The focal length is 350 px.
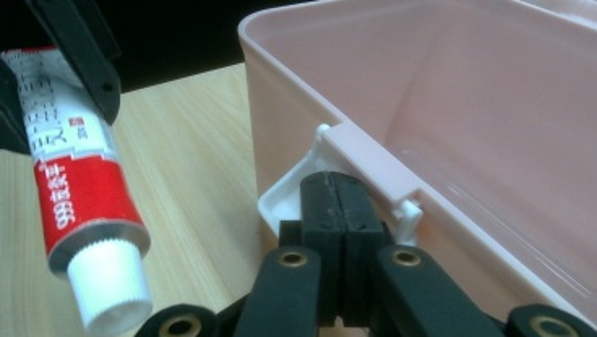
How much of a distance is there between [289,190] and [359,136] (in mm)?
25

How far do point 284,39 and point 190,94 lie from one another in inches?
7.46

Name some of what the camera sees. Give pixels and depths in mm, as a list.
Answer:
- tube (83, 185): 86 mm
- white latch (367, 156): 93 mm

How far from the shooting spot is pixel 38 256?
21.2cm

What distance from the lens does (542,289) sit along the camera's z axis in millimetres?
62

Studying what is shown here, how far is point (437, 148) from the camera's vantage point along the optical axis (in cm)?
28.0

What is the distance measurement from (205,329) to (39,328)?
185mm

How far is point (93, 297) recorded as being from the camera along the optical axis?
0.076 meters

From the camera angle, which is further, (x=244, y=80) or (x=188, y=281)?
(x=244, y=80)

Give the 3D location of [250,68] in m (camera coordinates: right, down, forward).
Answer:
(-0.021, -0.043, 0.152)

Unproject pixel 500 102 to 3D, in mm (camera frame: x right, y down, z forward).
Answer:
(130, -42, 228)

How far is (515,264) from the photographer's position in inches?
2.58

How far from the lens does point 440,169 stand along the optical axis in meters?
0.279

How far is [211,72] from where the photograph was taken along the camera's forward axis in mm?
376

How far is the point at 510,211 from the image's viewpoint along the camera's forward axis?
24.5 cm

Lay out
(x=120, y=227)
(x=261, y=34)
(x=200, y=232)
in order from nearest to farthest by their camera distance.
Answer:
(x=120, y=227), (x=261, y=34), (x=200, y=232)

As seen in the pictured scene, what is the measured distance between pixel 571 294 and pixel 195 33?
0.478 metres

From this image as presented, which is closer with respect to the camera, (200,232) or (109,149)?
(109,149)
